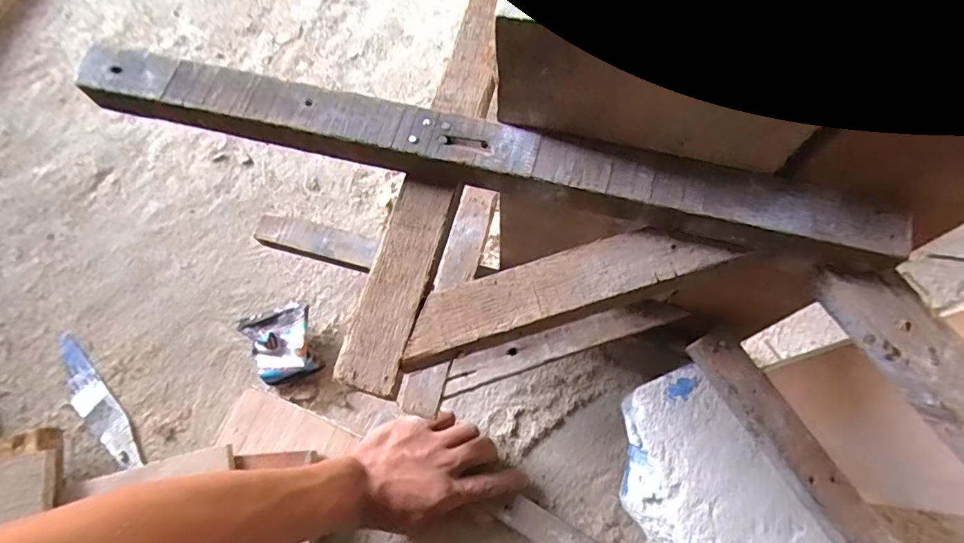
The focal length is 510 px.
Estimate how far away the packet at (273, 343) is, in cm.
50.6
